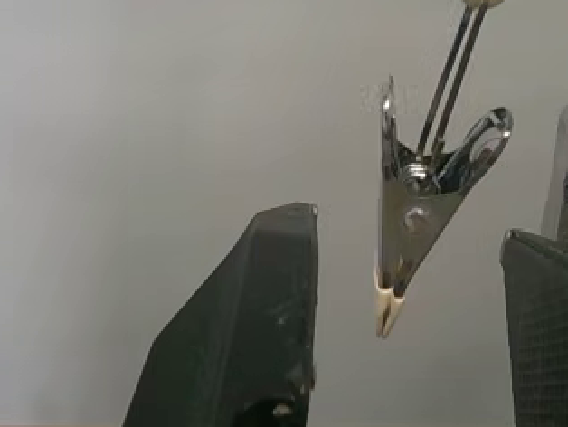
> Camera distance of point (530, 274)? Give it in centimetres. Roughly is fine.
9 centimetres
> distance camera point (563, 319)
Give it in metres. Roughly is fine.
0.08 metres
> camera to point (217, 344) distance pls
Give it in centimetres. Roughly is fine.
7 centimetres
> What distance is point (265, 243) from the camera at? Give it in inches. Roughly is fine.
3 inches
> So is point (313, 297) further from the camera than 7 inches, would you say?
no
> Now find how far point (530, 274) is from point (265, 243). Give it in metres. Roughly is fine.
0.04 metres
